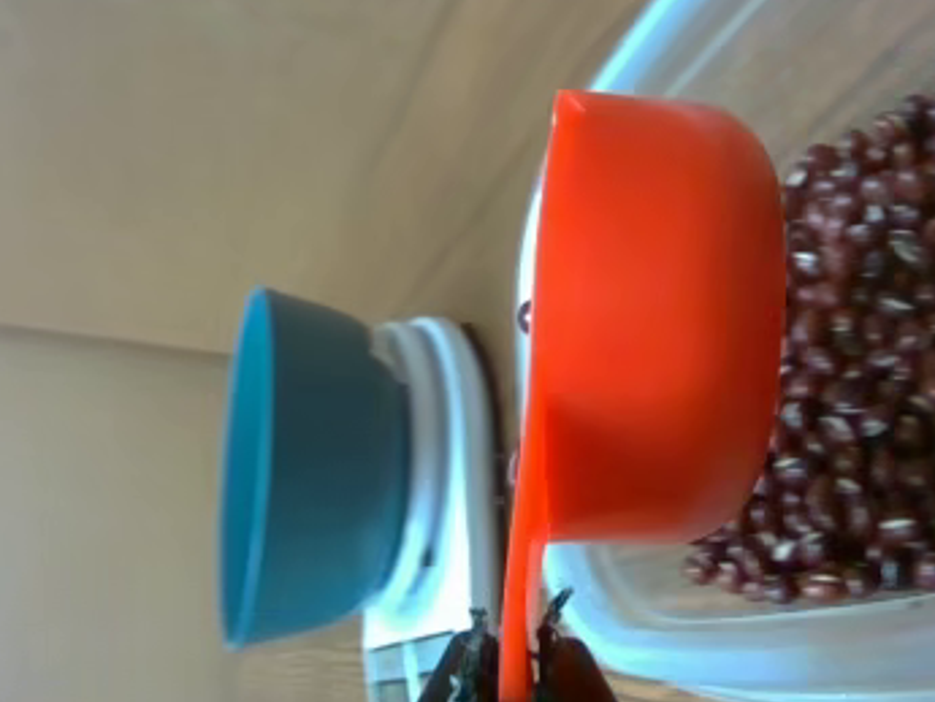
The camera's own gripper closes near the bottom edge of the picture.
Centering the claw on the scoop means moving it 1 cm right and 4 cm up.
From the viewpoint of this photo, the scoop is 9 cm away.
